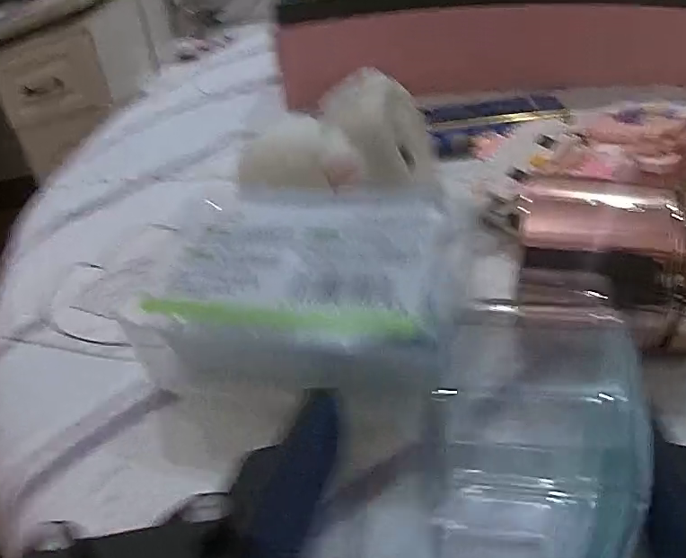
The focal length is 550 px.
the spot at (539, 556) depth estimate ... 8.4cm
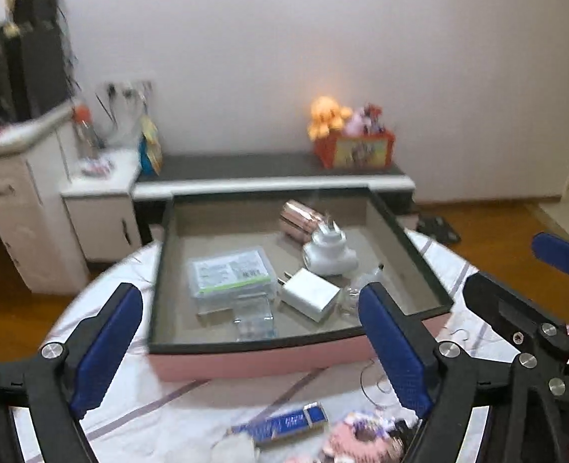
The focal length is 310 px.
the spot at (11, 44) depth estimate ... 59.5cm
